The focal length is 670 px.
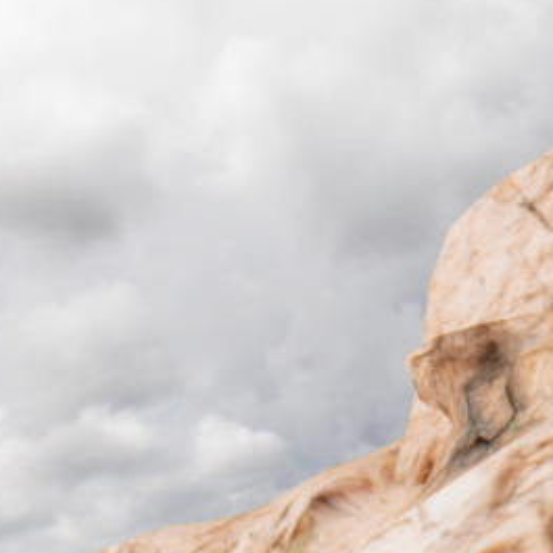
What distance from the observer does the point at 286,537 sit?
36.0 metres

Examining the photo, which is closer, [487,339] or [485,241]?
[487,339]

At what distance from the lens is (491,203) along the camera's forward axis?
137ft

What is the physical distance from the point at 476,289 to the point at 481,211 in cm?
581

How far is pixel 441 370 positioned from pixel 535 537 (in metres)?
22.5

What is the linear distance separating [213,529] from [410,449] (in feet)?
52.1

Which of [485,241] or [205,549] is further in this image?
[205,549]

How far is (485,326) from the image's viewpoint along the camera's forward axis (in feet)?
118

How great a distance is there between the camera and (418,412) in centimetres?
3877

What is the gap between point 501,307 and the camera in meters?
37.4

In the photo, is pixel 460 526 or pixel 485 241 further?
pixel 485 241

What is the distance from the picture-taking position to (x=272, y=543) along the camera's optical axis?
3756cm

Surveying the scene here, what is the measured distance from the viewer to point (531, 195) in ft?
129

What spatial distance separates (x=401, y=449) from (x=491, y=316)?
849 cm

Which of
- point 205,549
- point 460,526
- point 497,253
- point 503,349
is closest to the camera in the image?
point 460,526

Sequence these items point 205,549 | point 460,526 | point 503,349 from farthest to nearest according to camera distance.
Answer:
point 205,549 → point 503,349 → point 460,526

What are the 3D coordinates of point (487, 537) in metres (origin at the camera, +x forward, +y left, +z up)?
(14.73, -4.06, -4.82)

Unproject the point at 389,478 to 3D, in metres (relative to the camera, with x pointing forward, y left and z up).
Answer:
(37.63, -5.64, -9.73)

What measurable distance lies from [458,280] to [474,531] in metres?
26.5

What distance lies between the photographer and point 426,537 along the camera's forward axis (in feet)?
52.0

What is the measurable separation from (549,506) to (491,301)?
24.6 m

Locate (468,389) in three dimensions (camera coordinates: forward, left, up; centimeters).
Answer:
(3385, -892, -478)

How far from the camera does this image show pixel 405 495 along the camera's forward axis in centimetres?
3558
